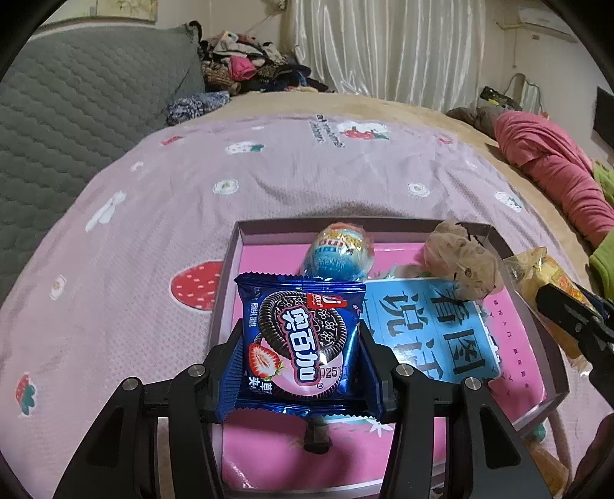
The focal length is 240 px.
From the camera's viewpoint, is pixel (210,138) closer in than pixel (250,403)? Answer yes or no.
No.

I'd like the distance from the camera to pixel (181,132).
0.508 m.

the depth at pixel (152,205)?
0.278 m.

For my depth test, please say which of pixel (340,73) and pixel (296,462) is the farther object.
Pixel (340,73).

Pixel (344,272) — depth?
0.166 m.

